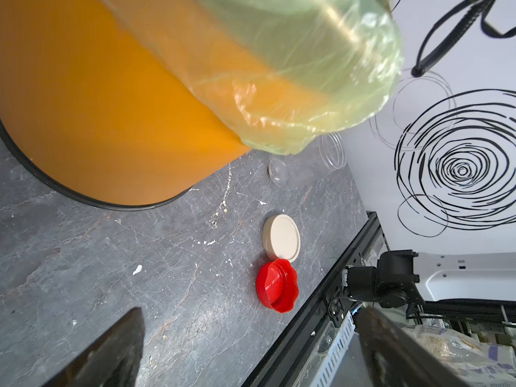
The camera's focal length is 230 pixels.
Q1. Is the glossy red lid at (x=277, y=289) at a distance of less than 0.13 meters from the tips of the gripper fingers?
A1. no

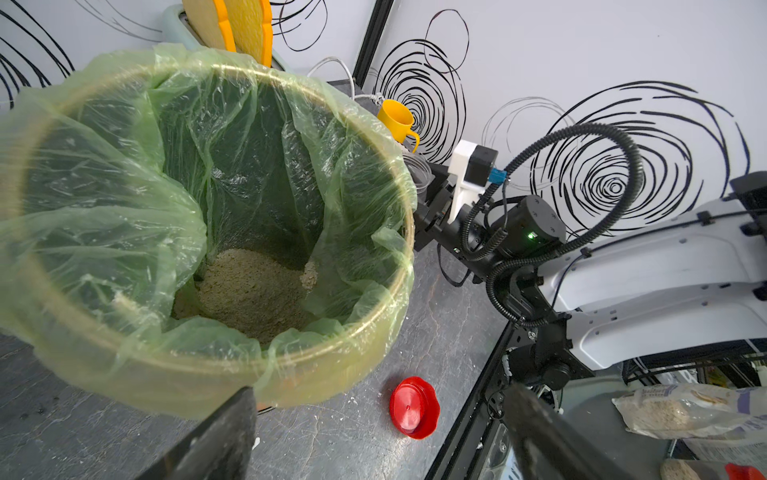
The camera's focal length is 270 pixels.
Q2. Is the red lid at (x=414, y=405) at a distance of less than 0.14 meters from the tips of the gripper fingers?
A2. no

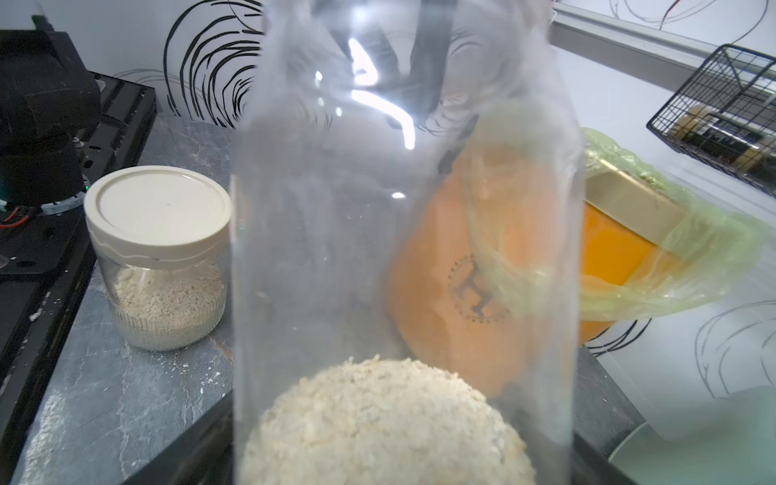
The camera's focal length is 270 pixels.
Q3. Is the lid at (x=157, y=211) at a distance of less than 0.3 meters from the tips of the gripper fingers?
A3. yes

